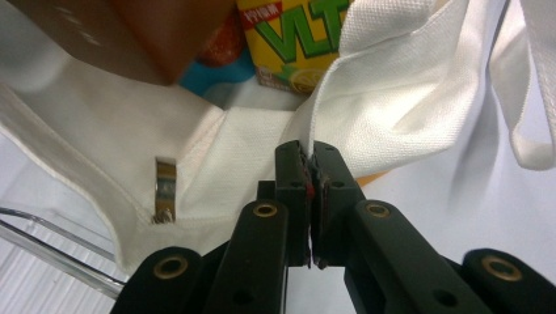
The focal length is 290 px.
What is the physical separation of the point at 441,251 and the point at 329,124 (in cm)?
10.3

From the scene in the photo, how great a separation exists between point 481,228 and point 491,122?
67 millimetres

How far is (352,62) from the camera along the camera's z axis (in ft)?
0.322

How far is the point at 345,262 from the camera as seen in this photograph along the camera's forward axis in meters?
0.078

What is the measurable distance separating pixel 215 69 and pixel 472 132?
0.167m

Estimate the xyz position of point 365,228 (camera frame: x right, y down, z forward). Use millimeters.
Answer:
(20, 16, 64)

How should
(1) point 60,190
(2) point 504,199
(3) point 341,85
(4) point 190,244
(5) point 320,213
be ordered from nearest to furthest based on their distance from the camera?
1. (5) point 320,213
2. (3) point 341,85
3. (4) point 190,244
4. (2) point 504,199
5. (1) point 60,190

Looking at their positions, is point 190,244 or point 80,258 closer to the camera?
point 190,244

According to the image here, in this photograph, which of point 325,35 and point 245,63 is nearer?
point 325,35

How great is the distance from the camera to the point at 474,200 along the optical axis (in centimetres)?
16.2

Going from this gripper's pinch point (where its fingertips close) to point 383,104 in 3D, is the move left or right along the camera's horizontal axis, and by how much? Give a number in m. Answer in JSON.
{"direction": "right", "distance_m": 0.033}

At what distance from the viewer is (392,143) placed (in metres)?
0.107

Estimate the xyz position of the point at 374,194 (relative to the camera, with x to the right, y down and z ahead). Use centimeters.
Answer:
(5.7, 2.2, 16.9)

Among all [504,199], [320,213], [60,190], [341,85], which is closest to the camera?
[320,213]

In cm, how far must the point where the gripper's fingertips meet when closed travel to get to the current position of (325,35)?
7.1

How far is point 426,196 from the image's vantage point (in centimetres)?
16.6

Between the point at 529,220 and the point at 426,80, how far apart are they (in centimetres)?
11.0

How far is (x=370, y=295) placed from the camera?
0.064m

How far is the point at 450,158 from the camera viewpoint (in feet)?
0.562

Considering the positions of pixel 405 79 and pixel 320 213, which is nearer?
pixel 320 213

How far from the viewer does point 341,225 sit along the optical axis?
7.6cm

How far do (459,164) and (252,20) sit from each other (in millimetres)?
145

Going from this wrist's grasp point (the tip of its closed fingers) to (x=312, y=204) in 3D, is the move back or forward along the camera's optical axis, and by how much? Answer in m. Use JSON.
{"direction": "back", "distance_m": 0.032}

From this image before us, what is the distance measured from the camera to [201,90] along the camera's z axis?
0.649 feet

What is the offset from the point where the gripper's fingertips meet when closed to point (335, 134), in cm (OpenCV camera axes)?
(1.4, -1.7, 0.2)

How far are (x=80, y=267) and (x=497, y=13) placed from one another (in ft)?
1.069

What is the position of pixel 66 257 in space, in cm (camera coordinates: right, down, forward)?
(-13.2, 6.2, 17.5)
